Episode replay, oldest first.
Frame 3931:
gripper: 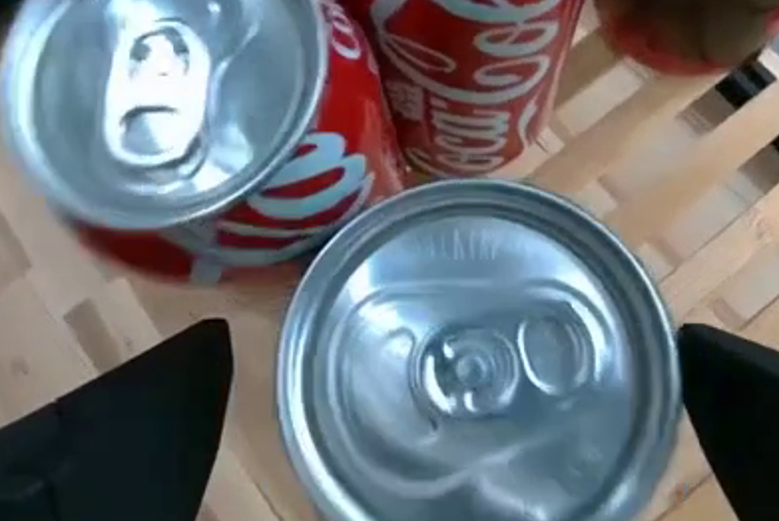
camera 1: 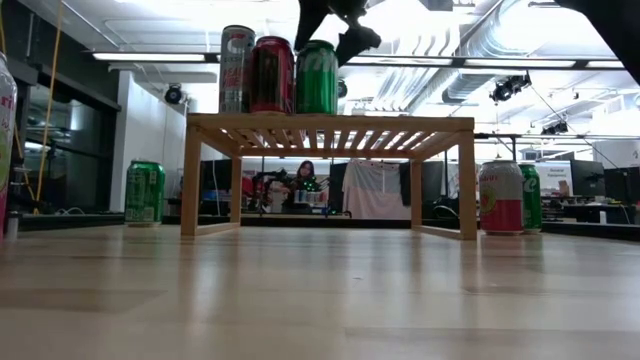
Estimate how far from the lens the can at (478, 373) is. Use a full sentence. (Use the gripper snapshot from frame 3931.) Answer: Relative to the camera, the can at (478, 373) sits at a depth of 92 millimeters.
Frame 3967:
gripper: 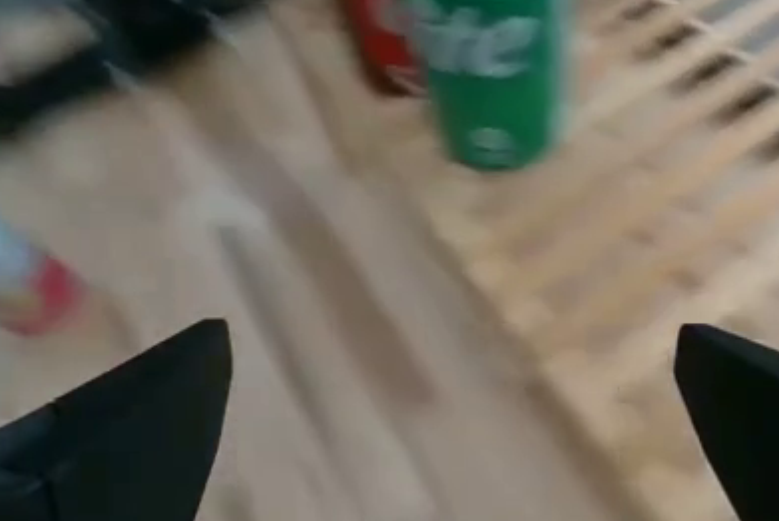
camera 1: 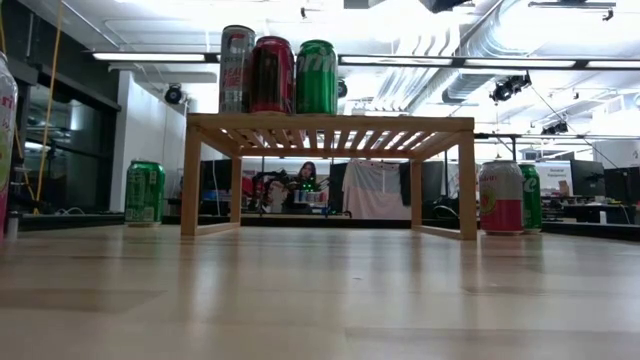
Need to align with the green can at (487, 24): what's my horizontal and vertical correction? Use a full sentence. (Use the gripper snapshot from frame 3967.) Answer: To face the green can at (487, 24) head-on, the hand should translate 17 millimeters to the right and 45 millimeters up.
